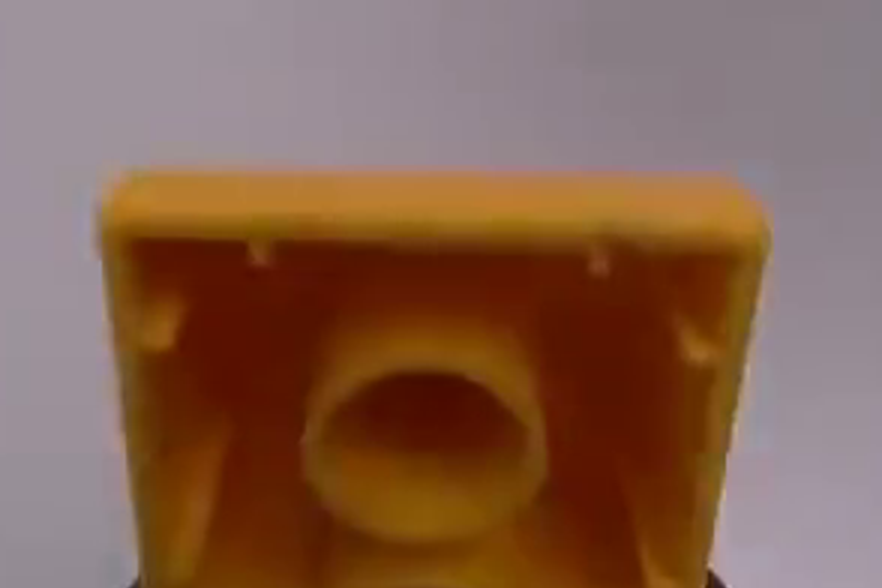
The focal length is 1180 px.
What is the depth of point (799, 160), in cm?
32.5
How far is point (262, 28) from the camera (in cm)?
34.9
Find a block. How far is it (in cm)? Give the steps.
Position in the image: (421, 586)
Opposite edges: (139, 528), (712, 528)
Apparent size = 712 - 139 = 573 px
Actual size ≈ 3.1 cm
Depth = focal length × actual size / apparent size = 1180 × 3.1 / 573 = 6.4 cm
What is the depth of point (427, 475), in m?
0.06
